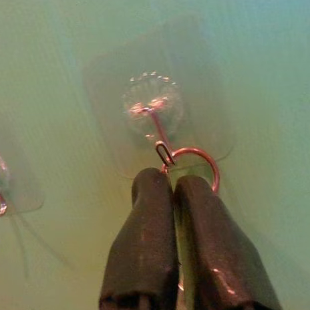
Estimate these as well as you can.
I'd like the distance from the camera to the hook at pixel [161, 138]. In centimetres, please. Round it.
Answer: The z-distance from the camera to the hook at pixel [161, 138] is 11 centimetres.
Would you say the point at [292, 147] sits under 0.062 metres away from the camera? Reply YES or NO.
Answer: NO.
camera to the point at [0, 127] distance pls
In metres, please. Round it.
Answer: The point at [0, 127] appears at a camera distance of 0.14 metres.
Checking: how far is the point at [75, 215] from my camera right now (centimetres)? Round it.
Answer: The z-distance from the camera to the point at [75, 215] is 15 centimetres.
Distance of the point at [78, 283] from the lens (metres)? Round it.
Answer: The point at [78, 283] sits 0.16 metres from the camera.
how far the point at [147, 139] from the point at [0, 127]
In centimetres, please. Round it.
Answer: The distance from the point at [147, 139] to the point at [0, 127] is 8 centimetres.
